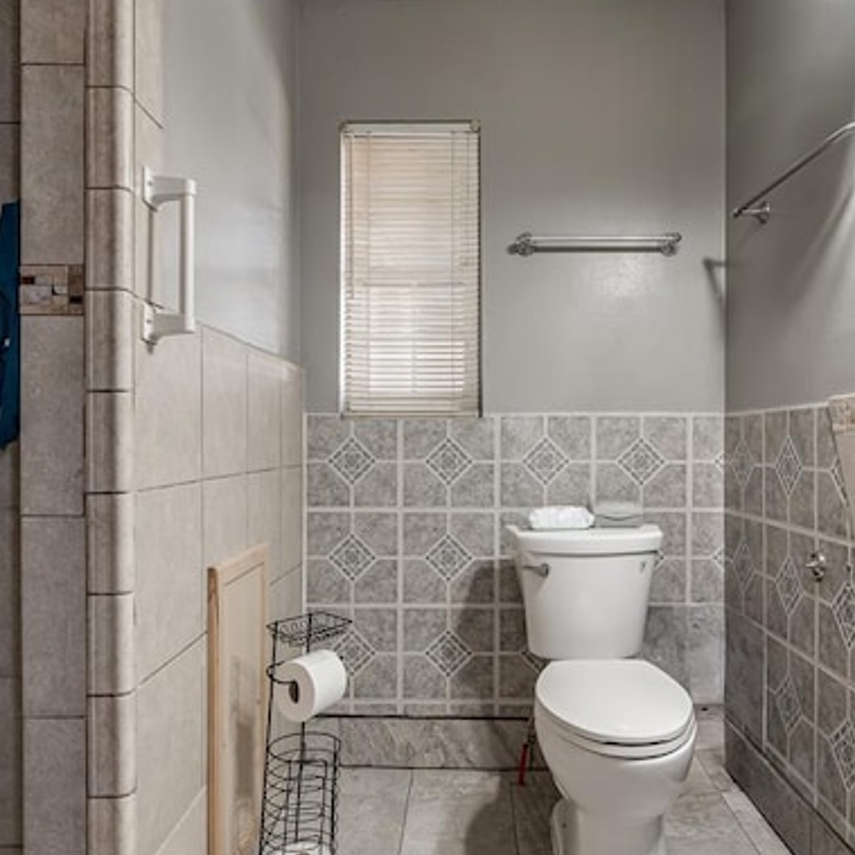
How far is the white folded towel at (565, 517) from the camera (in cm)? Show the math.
Edge pixels: (526, 518), (594, 517)
True size ≈ 21.2 cm
Size in the image = √((594 − 526)² + (518 − 517)²) = 68 px
Focal length ≈ 770 px
Distance from the camera = focal length × true size ÷ size in the image = 770 × 21.2 ÷ 68 = 240.1 cm
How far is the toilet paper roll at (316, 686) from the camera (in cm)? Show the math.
Edge pixels: (306, 653), (306, 723)
True size ≈ 16.6 cm
Size in the image = 723 − 653 = 70 px
Distance from the camera = focal length × true size ÷ size in the image = 770 × 16.6 ÷ 70 = 182.6 cm
